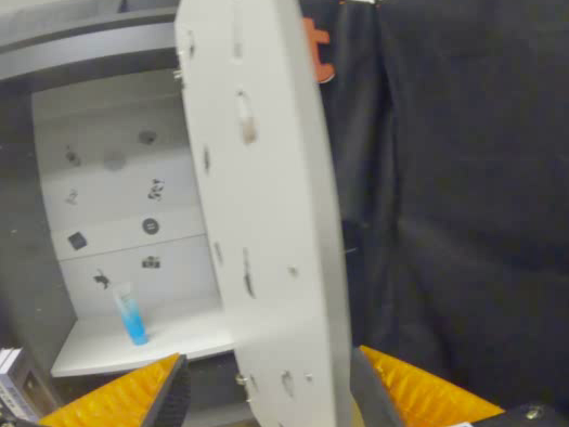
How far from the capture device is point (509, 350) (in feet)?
2.586

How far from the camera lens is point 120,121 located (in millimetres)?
693

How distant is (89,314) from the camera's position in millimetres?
675

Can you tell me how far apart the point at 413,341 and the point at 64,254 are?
1.111 meters

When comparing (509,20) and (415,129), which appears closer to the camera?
(509,20)

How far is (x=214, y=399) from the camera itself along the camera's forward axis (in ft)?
1.910

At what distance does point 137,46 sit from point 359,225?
2.852 ft

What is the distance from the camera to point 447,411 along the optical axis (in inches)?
3.38

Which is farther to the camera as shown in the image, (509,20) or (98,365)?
(509,20)

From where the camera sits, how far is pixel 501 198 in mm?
819

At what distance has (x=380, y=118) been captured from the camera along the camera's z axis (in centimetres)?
112.1

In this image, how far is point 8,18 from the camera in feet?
1.706

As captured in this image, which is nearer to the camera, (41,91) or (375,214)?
(41,91)

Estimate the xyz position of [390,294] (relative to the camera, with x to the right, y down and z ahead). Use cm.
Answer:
(37.2, 32.1, 117.3)

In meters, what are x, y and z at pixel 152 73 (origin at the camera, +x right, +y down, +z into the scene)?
(-0.297, -0.369, 0.712)

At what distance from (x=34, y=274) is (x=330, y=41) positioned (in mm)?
1118

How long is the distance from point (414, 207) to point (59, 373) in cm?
106.8
